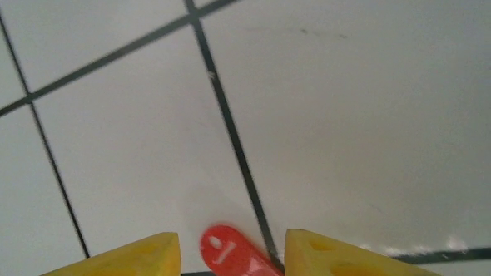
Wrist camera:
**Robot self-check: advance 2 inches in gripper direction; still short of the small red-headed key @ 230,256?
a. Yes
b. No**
b. No

